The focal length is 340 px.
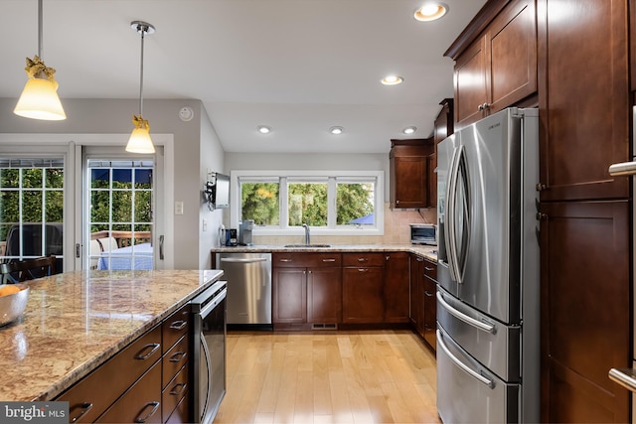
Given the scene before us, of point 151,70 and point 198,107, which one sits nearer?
point 151,70

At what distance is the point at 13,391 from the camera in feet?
2.42

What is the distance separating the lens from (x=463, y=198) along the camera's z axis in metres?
1.72

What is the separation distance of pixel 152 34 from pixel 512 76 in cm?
210

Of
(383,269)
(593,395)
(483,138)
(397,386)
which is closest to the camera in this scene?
(593,395)

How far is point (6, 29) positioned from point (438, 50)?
2.80 meters

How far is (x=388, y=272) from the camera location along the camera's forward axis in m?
3.75

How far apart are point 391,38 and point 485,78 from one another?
661 mm

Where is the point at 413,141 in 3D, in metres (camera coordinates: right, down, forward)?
(1.12, -0.82, 3.98)

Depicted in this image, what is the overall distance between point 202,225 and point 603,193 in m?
2.98

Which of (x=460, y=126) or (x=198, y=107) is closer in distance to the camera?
(x=460, y=126)

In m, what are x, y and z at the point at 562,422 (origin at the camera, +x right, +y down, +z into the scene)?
(0.95, 0.82, 1.32)

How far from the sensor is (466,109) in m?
2.12

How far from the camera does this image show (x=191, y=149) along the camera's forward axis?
3154 mm

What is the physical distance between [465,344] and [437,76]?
2.05 metres

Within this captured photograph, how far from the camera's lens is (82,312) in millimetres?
1321

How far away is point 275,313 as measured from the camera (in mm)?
3711

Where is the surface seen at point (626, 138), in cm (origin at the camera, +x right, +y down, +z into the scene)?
(93, -22, 103)

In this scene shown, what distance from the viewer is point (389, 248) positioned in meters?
3.77

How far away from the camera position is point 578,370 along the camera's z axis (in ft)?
4.03

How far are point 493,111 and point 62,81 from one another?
3278 millimetres

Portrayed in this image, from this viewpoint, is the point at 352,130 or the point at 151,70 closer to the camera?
the point at 151,70

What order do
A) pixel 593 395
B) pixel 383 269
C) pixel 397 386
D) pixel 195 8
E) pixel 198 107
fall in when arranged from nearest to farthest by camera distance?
1. pixel 593 395
2. pixel 195 8
3. pixel 397 386
4. pixel 198 107
5. pixel 383 269
